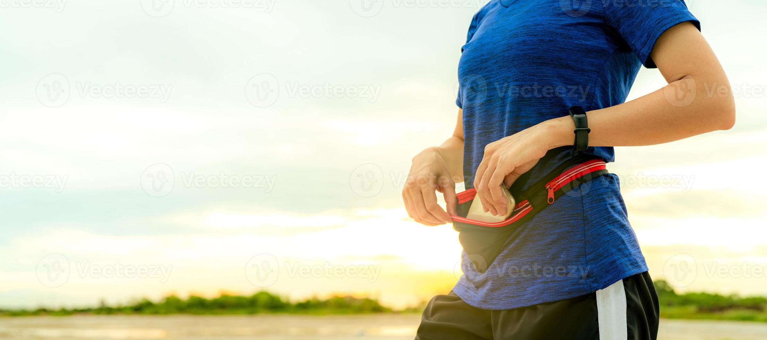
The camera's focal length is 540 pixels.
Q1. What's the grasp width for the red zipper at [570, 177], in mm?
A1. 14 millimeters

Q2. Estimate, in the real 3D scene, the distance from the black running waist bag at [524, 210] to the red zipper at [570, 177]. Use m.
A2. 0.078 meters

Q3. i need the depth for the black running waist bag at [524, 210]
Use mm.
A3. 770 millimeters

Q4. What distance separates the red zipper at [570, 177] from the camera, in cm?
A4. 76.0 centimeters

